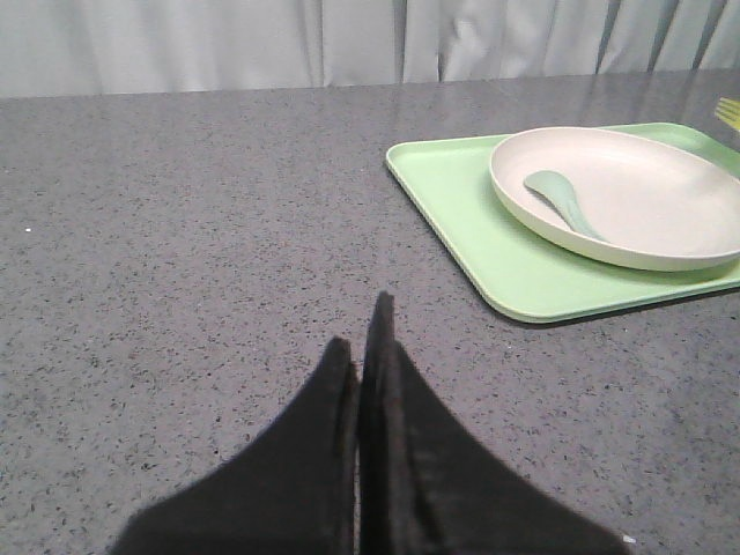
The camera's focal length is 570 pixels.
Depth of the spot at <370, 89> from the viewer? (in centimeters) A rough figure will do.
I'd estimate 73 cm.
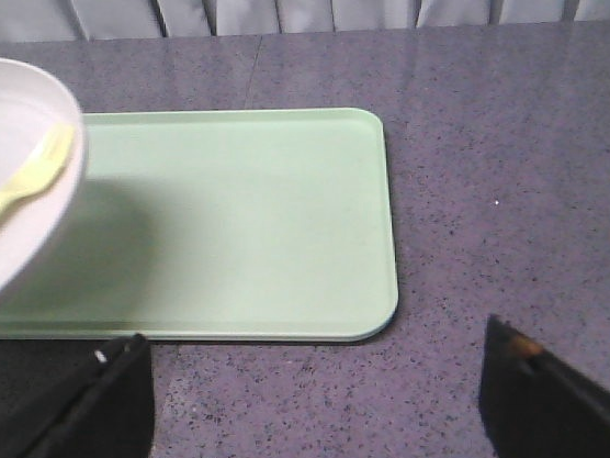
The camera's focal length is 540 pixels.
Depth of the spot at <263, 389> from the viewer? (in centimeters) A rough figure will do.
I'd estimate 33 cm.
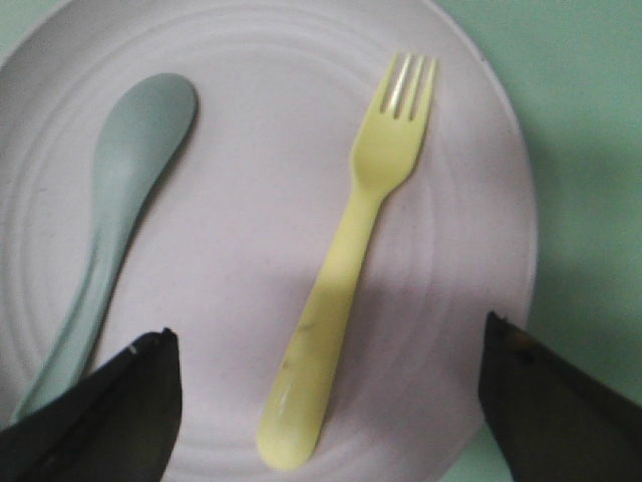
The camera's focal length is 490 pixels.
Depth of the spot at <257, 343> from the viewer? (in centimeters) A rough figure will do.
I'd estimate 19 cm.
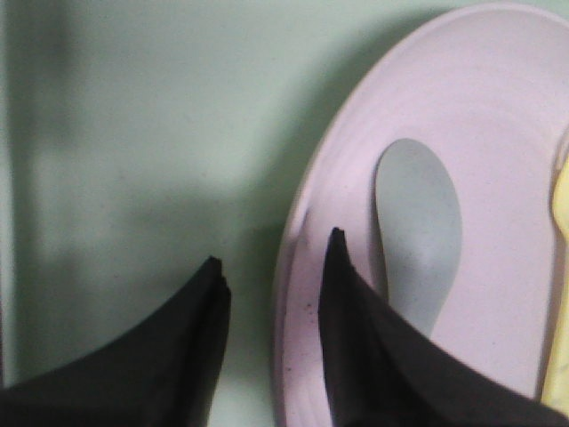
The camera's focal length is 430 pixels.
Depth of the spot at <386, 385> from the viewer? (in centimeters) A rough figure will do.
I'd estimate 8 cm.
